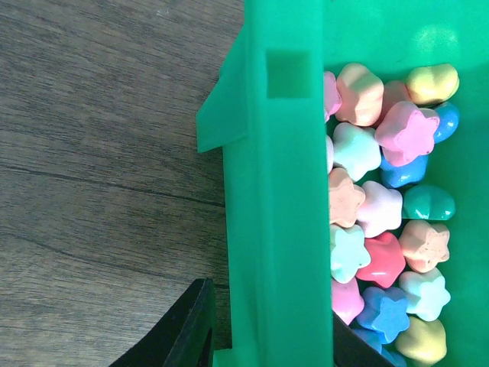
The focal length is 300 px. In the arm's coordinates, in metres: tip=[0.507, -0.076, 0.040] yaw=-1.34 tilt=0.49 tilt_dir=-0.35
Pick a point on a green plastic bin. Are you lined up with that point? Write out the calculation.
Green plastic bin: at (262, 111)
Where the gripper would land: (238, 280)
Offset right in the picture ≈ -0.013 m (as if seen from straight overhead; perspective puts the point's pixel right of the landing spot)
Offset up in the picture ≈ 0.046 m
Picture right, in the arm's axes = (cos(yaw), sin(yaw)) = (cos(-1.34), sin(-1.34)) = (0.229, -0.973)
Picture up, in the arm's axes = (-sin(yaw), cos(yaw)) = (0.973, 0.229)
Move = offset right · picture right + offset up · picture up = -0.013 · (0.229, -0.973) + 0.046 · (0.973, 0.229) = (0.042, 0.023) m
New position = tip + move = (0.507, -0.076) + (0.042, 0.023) = (0.549, -0.053) m
Distance to move = √(0.042² + 0.023²) = 0.048 m
Lined up (within 0.02 m)? 0.048 ≥ 0.02, so no
